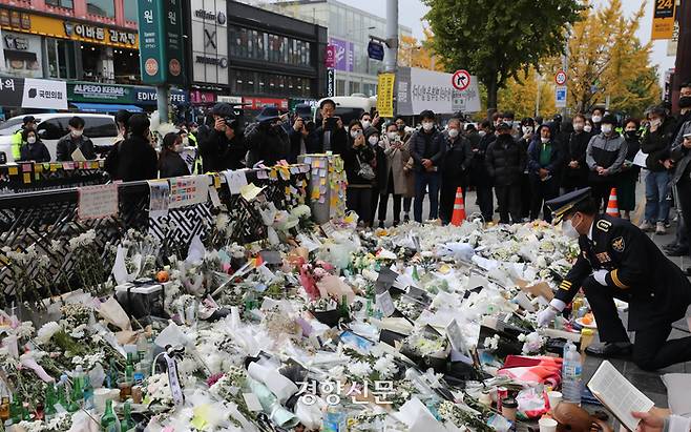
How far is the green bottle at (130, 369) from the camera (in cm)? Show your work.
Edge pixels: (130, 352), (129, 382)
Actual size ≈ 18.6 cm
Size in pixels = sqrt((130 - 129)^2 + (382 - 352)^2) = 30 px
Focal length ≈ 590 px
Distance from the camera = focal length * actual size / size in pixels = 590 * 18.6 / 30 = 365.8 cm
